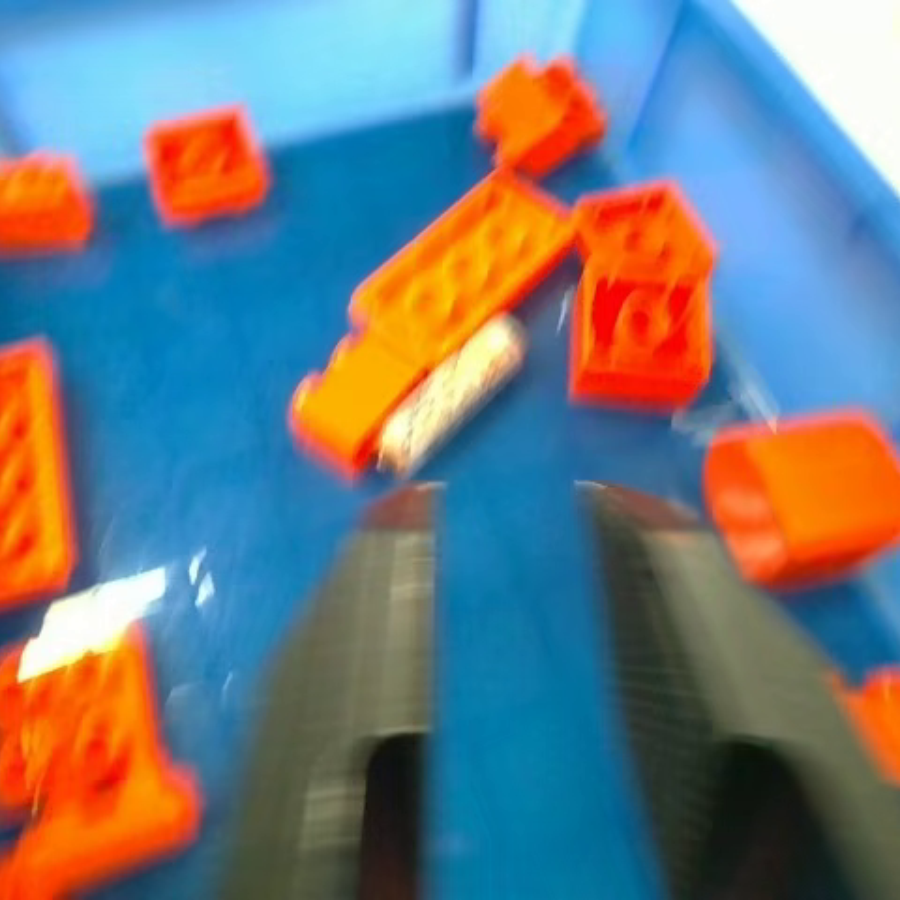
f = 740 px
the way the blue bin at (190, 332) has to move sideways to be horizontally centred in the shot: right.
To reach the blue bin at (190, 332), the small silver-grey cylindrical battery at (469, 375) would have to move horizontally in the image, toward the left.
